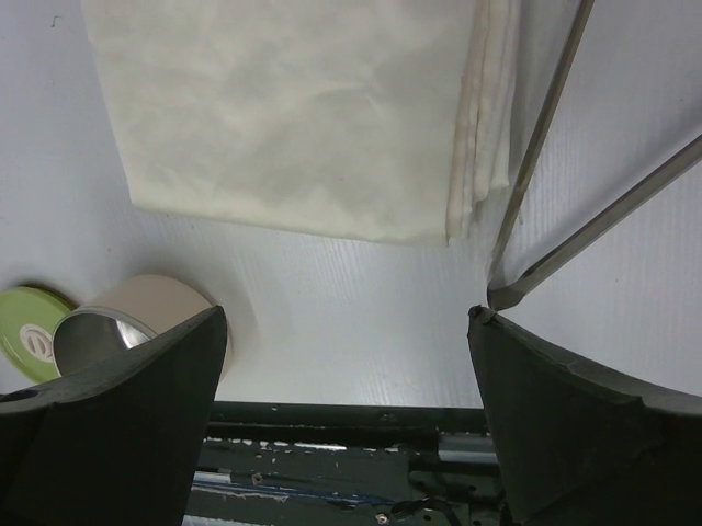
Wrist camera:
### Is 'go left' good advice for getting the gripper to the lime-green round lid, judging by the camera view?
Yes

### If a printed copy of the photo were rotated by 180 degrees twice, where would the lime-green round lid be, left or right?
Left

